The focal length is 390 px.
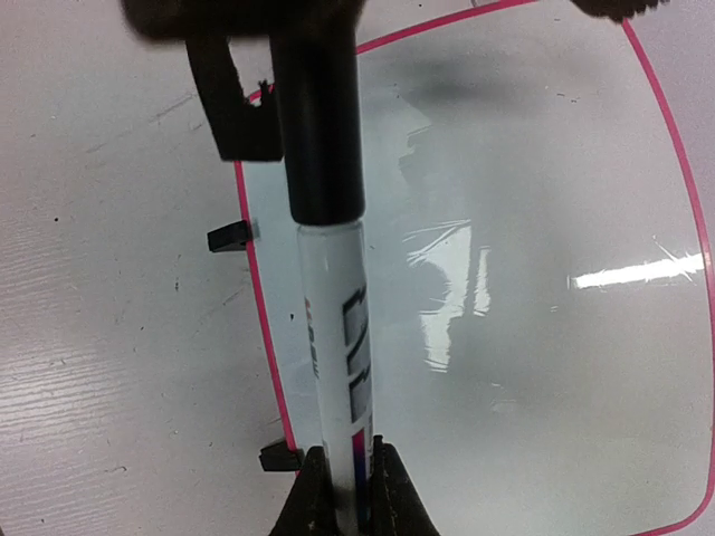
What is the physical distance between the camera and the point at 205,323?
256mm

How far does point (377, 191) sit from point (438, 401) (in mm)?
126

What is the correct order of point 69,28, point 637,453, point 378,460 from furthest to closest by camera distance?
point 69,28
point 637,453
point 378,460

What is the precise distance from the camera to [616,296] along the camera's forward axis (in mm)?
169

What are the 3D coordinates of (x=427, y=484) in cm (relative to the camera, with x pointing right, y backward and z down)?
(4.8, -20.8, 13.2)

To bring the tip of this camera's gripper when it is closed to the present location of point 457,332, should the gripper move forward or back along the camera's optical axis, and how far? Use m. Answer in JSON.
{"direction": "forward", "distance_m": 0.109}

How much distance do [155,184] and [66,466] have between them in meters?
0.211

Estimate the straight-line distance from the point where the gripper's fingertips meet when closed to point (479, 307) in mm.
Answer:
128

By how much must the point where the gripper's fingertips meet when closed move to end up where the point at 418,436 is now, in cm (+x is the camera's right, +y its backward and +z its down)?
(3.9, -11.7, 4.8)

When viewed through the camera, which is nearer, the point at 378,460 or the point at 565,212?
the point at 378,460

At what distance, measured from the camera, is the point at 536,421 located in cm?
18.5

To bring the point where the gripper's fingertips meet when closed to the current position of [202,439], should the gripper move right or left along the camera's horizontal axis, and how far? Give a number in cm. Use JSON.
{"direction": "left", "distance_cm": 10.5}

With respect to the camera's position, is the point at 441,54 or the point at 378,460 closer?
the point at 378,460

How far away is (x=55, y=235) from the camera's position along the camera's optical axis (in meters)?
0.210

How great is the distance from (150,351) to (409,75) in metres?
0.244

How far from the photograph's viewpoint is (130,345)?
0.226 m

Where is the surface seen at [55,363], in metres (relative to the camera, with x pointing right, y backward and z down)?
(-0.193, -0.197, 0.062)

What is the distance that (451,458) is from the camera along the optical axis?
0.666 ft

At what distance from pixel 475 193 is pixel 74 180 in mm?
266

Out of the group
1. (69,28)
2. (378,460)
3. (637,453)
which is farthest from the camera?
(69,28)

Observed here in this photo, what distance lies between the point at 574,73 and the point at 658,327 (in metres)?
0.148

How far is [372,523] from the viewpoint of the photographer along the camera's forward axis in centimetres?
7.0

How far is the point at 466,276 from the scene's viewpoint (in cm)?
20.1

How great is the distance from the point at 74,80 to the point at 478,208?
312 mm

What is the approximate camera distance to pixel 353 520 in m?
0.074

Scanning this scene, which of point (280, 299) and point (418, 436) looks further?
point (280, 299)

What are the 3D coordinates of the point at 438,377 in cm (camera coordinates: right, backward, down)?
(5.0, -20.7, 6.1)
